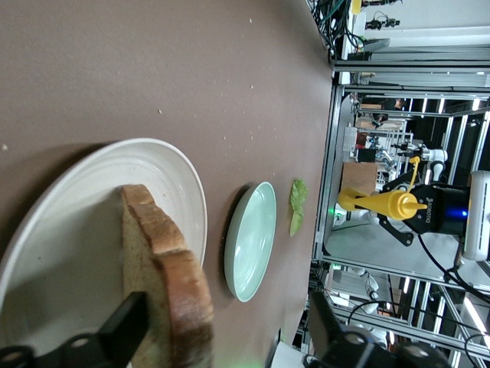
1. With x growing to the right, is centre_x minus the plate at (164, 165)'s x less than zero?
No
2. Compared with the left side of the image, does the right side show less or more of the plate at (164, 165)?
Less
